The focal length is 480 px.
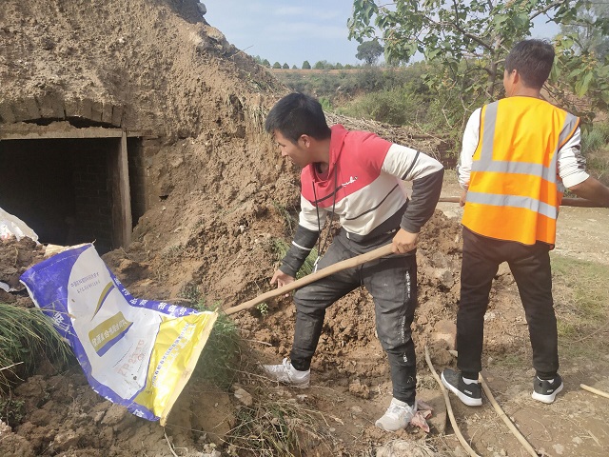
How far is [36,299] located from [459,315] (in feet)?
7.90

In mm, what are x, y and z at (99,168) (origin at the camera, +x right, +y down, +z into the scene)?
(-2206, -650, 5148)

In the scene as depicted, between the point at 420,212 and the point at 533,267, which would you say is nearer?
the point at 420,212

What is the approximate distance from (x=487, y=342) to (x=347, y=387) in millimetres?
1335

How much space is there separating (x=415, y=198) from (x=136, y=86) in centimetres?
352

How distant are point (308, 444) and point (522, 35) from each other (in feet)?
17.5

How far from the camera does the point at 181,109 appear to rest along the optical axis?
4824 millimetres

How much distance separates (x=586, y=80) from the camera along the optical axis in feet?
13.7

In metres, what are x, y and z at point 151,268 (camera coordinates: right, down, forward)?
(-1.27, 0.33, 3.98)

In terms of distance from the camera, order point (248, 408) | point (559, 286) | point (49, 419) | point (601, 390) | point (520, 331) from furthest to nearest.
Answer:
point (559, 286) > point (520, 331) > point (601, 390) > point (248, 408) > point (49, 419)

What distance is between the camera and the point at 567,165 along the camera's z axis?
2594 mm

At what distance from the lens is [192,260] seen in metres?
3.94

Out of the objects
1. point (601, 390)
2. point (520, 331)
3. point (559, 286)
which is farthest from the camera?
point (559, 286)

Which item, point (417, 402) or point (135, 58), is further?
point (135, 58)

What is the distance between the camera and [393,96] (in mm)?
14516

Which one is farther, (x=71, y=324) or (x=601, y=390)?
(x=601, y=390)

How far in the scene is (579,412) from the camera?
9.76 ft

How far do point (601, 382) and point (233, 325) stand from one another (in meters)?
2.56

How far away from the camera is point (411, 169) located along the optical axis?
2291mm

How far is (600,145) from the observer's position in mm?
11414

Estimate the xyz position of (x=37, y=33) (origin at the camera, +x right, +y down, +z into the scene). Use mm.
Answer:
(-2501, -1823, 4484)

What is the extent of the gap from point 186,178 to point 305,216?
2.19 m

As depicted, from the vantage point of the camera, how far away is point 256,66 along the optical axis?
230 inches
